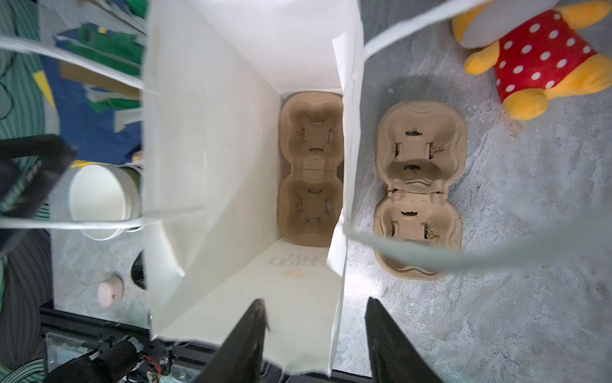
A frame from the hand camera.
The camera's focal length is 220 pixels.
1. From the wrist camera's view, which side of the brown pulp cup carrier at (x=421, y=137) faces away from the gripper: right or left?
right
2. If this image were split down the middle into two tiles, which tile would hold the brown pulp cup carrier, right or left?
right
